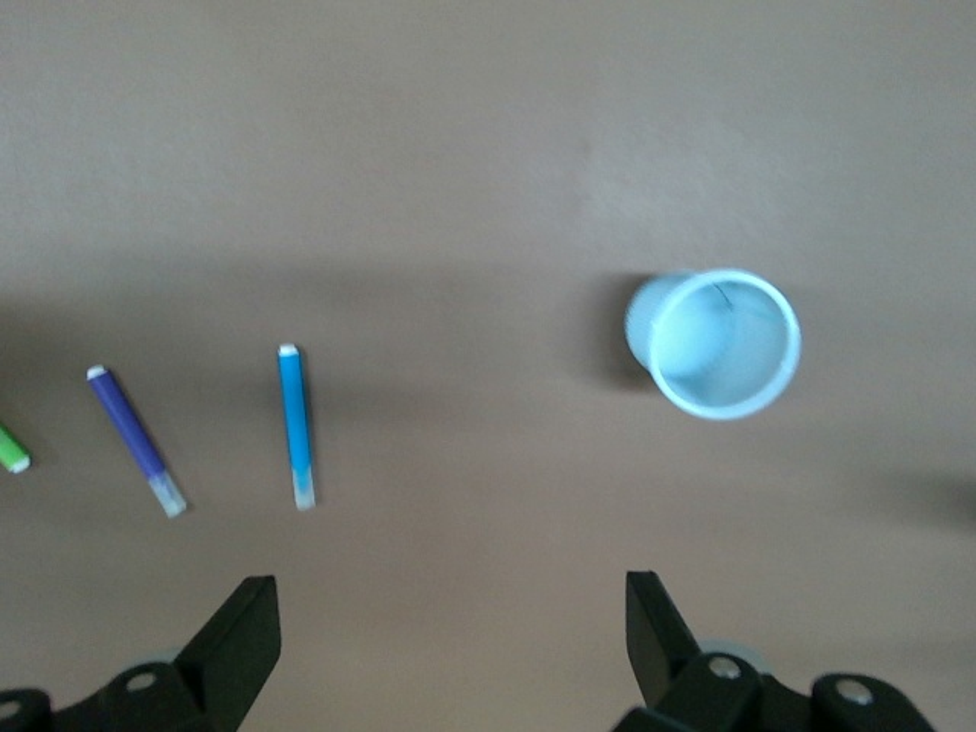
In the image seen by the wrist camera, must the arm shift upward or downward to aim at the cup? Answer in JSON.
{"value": "up"}

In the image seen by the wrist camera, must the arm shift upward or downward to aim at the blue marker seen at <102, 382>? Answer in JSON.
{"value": "up"}

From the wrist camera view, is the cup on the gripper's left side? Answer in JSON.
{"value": false}

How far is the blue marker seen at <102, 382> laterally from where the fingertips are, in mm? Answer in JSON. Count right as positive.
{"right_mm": -290}

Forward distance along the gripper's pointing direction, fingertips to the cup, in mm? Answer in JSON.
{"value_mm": 287}

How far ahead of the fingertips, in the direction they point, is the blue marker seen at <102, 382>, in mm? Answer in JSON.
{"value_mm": 300}

